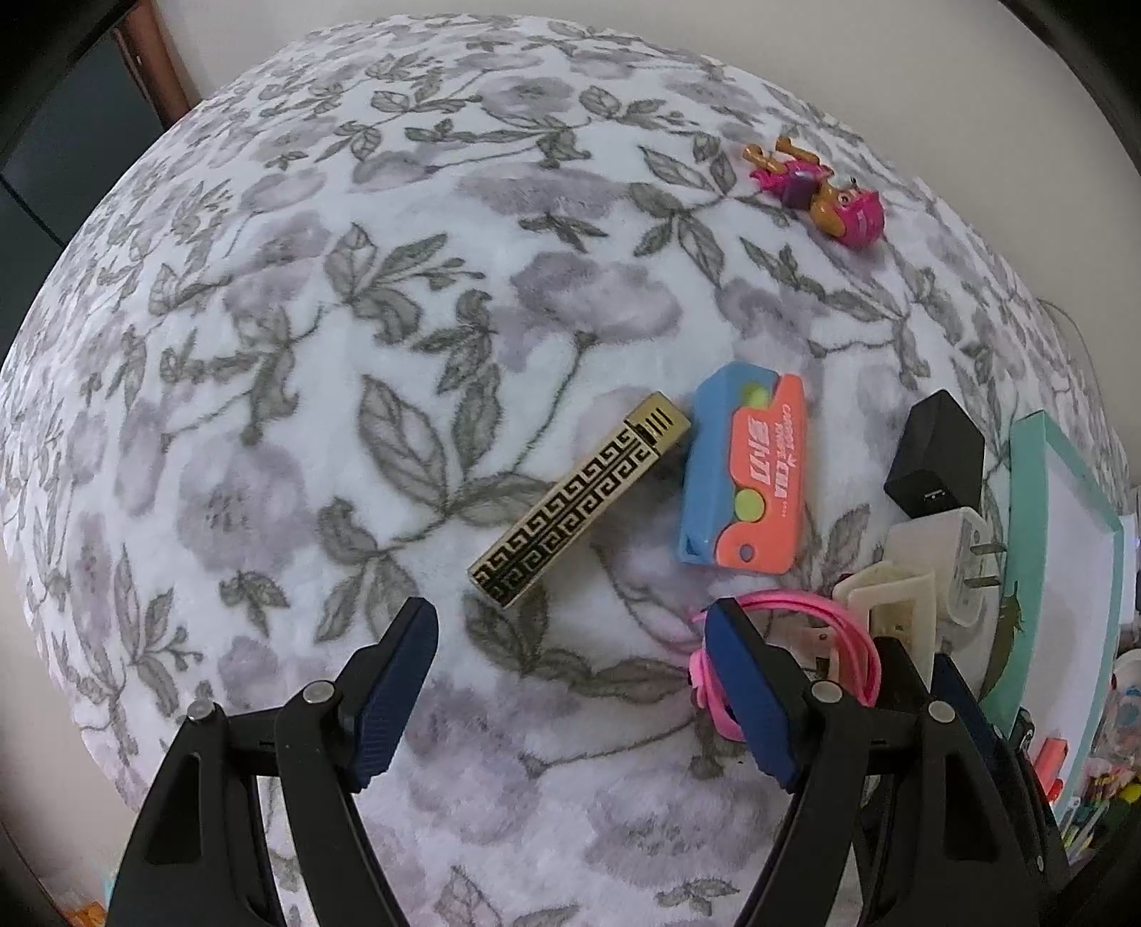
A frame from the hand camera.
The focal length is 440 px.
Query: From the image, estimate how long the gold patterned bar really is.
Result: 8.1 cm.
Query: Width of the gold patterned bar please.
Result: 1.5 cm.
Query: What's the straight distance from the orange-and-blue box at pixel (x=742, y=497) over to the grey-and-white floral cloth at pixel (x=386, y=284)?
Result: 16.2 cm.
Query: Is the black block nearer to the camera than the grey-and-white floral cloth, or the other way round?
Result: The black block.
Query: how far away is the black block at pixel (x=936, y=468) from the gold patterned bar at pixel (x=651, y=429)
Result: 11.9 cm.
